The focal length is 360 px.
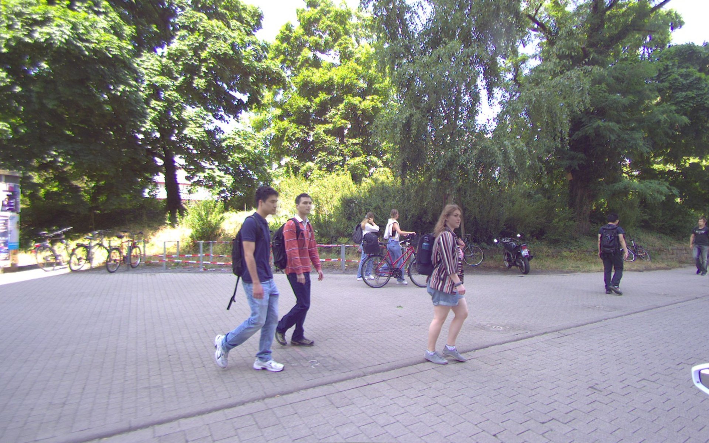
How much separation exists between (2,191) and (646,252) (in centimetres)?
2262

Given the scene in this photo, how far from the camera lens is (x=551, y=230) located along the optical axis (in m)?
15.5

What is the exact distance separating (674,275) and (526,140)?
621 cm

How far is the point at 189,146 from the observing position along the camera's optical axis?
60.3 feet

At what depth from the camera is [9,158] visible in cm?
1116

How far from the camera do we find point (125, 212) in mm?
15140

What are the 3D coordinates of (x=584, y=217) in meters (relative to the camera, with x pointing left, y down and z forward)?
(-10.33, -0.30, 16.53)

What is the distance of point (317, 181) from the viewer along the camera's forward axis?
1692cm

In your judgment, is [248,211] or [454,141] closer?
[248,211]

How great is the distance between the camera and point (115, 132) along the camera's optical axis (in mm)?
13169

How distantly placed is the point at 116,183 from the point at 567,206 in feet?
57.6

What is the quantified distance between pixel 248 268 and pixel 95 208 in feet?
54.3

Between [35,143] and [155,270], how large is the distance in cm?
668

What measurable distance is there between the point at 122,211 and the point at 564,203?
18.9 meters

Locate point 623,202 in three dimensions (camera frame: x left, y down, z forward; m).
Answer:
(-12.49, -0.95, 17.05)

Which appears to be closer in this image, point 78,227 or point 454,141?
point 454,141

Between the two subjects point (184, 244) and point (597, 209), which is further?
point (597, 209)

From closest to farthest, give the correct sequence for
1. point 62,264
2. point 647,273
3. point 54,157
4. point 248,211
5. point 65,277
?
point 248,211
point 65,277
point 62,264
point 647,273
point 54,157

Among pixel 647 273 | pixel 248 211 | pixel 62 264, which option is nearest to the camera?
pixel 248 211

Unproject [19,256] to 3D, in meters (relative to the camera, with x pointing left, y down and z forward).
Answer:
(10.40, 0.95, 11.19)

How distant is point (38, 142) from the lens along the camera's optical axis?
459 inches

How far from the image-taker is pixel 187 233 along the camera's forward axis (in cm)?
1258

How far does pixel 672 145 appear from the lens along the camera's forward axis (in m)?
17.0
